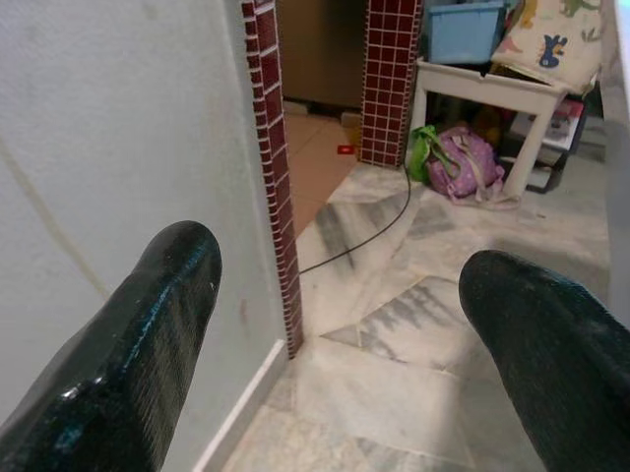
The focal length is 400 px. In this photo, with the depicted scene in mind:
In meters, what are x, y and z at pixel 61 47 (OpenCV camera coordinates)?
(-0.204, -0.152, 0.317)

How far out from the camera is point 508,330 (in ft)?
0.272

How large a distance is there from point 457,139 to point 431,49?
11.17 inches

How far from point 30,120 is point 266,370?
65.9cm

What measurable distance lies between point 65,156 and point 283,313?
0.563 metres

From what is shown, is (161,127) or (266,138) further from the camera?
(266,138)

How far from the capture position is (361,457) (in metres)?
0.780

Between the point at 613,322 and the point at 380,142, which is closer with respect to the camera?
the point at 613,322

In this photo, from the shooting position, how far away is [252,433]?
818mm

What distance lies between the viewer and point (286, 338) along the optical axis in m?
0.884

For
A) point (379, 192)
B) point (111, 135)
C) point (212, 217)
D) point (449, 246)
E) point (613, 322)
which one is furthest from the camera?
point (379, 192)

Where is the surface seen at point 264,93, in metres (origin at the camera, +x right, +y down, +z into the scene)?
(-0.071, -0.194, 0.538)

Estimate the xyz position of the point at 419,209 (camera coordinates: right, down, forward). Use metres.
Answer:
(0.339, -0.088, 1.304)

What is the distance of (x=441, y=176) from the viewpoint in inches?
50.94

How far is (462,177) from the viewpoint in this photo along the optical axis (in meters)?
1.278

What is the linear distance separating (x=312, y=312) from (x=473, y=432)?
0.447m

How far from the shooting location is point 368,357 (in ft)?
3.051

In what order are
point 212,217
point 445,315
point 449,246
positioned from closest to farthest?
point 212,217 → point 445,315 → point 449,246

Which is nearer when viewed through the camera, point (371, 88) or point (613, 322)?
point (613, 322)

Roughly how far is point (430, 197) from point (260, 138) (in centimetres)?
90.6

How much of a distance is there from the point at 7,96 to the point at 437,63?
116.1 centimetres

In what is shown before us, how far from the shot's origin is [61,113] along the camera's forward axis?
332 millimetres

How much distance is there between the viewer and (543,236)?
1195mm
